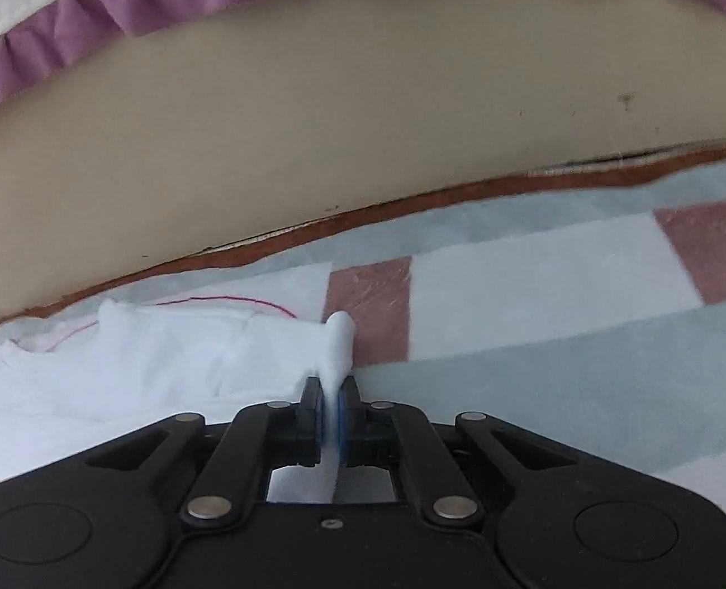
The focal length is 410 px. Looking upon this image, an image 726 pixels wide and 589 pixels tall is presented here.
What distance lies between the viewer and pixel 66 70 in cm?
19.9

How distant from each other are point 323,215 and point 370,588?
24.7cm

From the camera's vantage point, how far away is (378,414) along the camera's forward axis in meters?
0.10

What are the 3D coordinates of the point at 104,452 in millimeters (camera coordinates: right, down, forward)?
(-50, 31, 67)

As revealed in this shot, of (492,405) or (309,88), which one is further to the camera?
(309,88)

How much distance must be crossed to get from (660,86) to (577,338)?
17.7cm

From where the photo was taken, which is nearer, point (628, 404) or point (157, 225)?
point (628, 404)

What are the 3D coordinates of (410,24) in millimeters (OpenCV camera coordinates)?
(27, -139, 184)

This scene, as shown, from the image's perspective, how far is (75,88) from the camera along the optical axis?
0.21 m

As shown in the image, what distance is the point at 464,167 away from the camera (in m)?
0.24

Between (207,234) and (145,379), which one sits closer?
(145,379)

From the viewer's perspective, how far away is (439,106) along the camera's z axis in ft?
0.71

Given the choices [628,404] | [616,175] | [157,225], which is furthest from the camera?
[157,225]

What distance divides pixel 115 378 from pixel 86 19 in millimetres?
218

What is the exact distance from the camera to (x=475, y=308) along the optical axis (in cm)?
17.8

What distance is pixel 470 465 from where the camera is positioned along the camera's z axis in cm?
8.2

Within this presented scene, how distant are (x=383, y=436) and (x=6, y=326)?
1.737 feet

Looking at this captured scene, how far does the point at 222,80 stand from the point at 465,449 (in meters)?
0.23

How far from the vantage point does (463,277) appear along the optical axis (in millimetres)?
192

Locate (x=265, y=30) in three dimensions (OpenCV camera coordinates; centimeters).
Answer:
(-5.0, -14.2, 18.9)

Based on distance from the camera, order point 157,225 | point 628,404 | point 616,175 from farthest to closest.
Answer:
point 157,225 → point 616,175 → point 628,404

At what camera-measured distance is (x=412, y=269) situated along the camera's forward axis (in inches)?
8.29

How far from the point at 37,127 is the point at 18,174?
0.07m
